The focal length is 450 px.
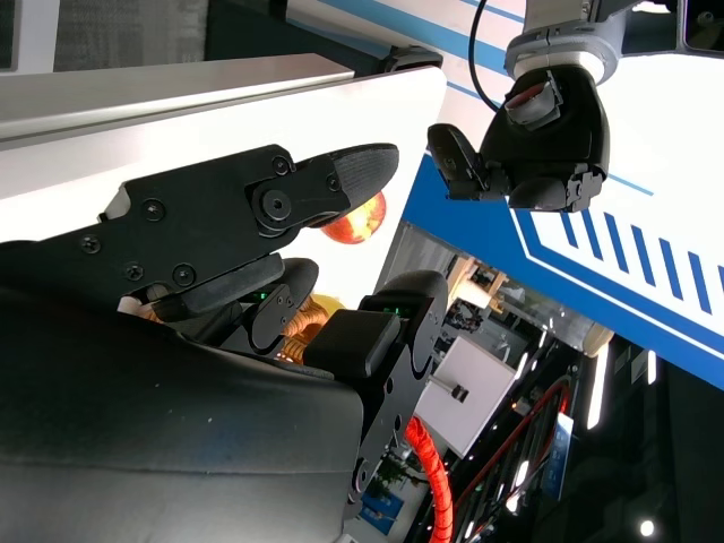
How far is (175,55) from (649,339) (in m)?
1.35

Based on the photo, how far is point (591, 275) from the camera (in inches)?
44.30

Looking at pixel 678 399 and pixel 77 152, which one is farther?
pixel 678 399

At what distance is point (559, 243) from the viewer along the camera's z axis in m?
1.13

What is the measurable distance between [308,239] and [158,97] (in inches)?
10.23

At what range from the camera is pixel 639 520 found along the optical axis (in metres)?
2.98

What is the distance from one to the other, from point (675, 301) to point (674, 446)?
2.78 metres

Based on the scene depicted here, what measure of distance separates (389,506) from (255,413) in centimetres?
494.4

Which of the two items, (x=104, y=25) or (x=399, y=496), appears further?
(x=399, y=496)

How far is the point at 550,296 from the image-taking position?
3.912 feet

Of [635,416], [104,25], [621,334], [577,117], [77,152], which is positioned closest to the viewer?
[77,152]

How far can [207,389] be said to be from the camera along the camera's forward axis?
6.4 cm

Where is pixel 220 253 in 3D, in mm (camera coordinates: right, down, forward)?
(-26, -4, 79)

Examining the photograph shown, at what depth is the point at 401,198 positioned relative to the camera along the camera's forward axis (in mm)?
712

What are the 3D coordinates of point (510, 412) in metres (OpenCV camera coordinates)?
(1.663, 1.572, 5.080)

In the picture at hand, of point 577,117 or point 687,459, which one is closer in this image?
point 577,117

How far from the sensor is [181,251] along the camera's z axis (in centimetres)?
7.4

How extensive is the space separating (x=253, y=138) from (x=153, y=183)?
240mm

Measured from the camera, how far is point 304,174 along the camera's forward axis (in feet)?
0.30

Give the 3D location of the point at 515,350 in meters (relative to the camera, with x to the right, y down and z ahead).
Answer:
(1.693, 0.850, 5.028)

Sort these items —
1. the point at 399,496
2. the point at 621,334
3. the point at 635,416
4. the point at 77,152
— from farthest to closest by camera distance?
the point at 399,496 > the point at 635,416 > the point at 621,334 > the point at 77,152

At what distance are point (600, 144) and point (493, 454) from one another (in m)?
5.27

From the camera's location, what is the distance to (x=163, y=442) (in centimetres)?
5.8
